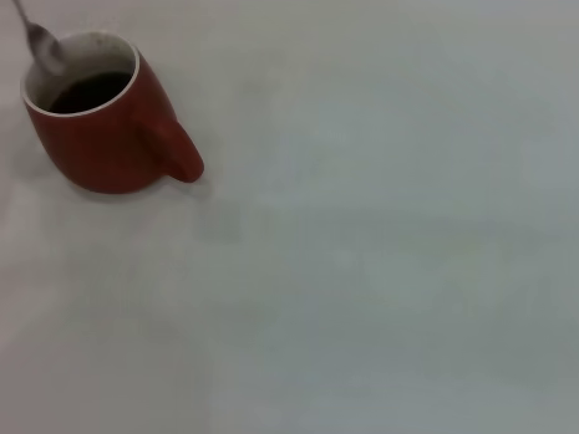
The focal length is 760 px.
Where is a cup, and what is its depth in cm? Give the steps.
Position in the image: (106, 127)
Edges: (48, 153), (163, 90)
Size in the image = √((163 − 48)² + (153 − 90)²) = 131 px
Real size ≈ 9.3 cm
Distance from the camera = focal length × real size ÷ size in the image = 760 × 9.3 ÷ 131 = 54.0 cm
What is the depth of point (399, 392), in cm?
49.9
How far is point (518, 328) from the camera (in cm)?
52.0
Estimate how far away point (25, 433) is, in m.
0.489
